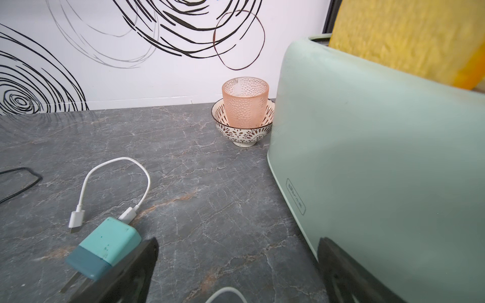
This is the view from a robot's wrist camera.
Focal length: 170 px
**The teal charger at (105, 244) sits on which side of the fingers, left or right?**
left

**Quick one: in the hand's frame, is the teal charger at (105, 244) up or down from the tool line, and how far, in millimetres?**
down 60 mm

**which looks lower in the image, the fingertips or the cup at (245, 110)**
the fingertips

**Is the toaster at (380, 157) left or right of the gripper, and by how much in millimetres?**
right 76 mm

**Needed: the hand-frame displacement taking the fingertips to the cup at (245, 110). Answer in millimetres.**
right 10 mm; up 26 mm; forward 185 mm

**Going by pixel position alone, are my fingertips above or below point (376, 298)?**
above

